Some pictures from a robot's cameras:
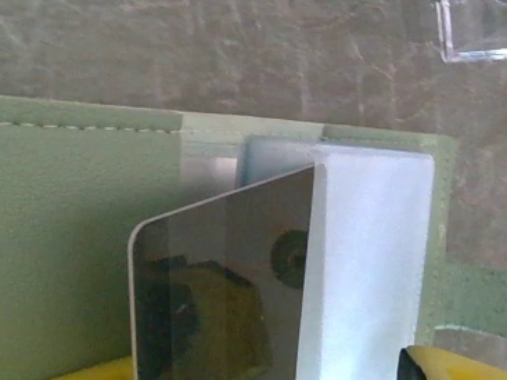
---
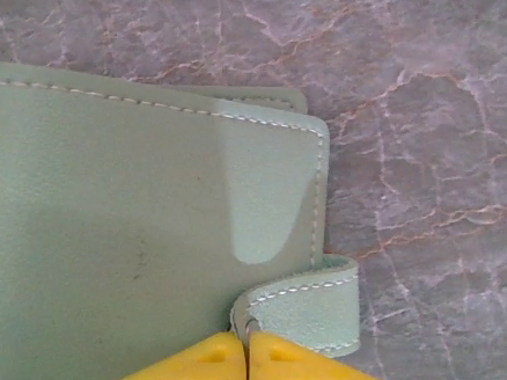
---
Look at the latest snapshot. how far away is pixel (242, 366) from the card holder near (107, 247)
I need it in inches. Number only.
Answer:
1.3
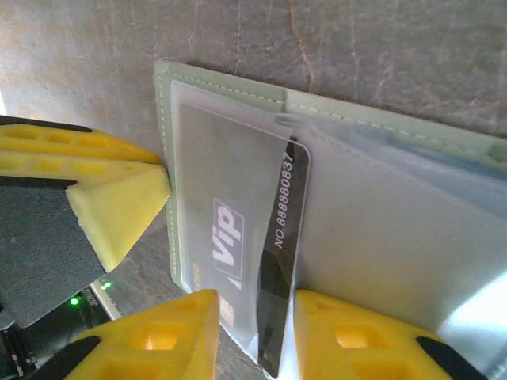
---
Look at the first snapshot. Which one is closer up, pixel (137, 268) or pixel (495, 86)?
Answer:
pixel (137, 268)
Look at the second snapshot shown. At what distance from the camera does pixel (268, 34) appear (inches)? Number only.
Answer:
4.4
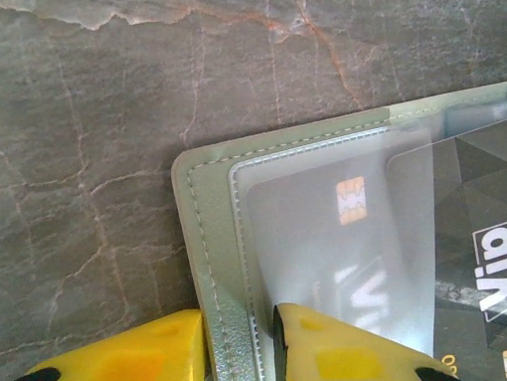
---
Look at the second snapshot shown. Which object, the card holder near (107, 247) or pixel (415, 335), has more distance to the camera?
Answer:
pixel (415, 335)
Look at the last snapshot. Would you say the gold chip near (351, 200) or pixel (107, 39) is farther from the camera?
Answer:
gold chip near (351, 200)
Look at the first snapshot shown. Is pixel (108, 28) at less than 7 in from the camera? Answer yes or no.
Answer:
Yes
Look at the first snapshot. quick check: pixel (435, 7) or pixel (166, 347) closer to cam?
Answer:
pixel (166, 347)
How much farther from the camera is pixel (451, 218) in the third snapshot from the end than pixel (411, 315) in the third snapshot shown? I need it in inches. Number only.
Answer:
1.5
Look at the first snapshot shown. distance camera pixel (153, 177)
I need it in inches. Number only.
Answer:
3.8
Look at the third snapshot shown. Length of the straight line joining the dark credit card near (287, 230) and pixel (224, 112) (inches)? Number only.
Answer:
1.7
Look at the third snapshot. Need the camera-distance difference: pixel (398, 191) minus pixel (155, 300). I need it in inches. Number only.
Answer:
-5.4
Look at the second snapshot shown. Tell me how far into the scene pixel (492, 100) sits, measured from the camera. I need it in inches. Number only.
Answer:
4.3
